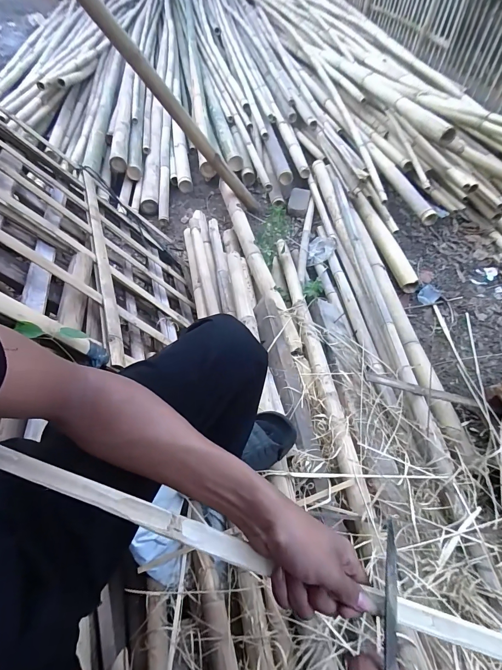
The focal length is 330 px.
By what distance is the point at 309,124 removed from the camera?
201.2 cm

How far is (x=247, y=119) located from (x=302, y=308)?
1.612 metres

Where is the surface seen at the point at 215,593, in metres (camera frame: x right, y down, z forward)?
(-0.064, 0.463, 0.585)

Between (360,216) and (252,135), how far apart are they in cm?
96.1

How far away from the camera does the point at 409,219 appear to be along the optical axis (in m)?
1.671

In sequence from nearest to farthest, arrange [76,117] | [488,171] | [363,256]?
[363,256] → [488,171] → [76,117]

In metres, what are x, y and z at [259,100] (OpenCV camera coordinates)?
(0.058, -1.610, 2.239)

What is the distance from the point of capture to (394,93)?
7.298 feet

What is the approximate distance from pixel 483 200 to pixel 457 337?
2.429 feet

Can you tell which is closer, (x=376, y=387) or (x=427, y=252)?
(x=376, y=387)

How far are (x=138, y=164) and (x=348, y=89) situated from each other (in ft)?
4.830

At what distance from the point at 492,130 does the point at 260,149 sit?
3.955 feet

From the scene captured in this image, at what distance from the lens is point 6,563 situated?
0.315m

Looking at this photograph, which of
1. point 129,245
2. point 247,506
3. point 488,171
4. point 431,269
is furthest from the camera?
point 488,171

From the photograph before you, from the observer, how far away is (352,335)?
3.771 feet

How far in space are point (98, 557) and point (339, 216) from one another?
60.91 inches

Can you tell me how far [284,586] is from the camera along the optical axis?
292 mm

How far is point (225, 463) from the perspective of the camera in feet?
1.020

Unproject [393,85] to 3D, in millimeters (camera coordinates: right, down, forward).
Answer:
(955, -1669, 2183)

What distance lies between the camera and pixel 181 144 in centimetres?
192.8

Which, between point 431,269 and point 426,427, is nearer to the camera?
point 426,427

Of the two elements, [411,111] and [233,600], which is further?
[411,111]

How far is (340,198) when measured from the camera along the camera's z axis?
171.7cm
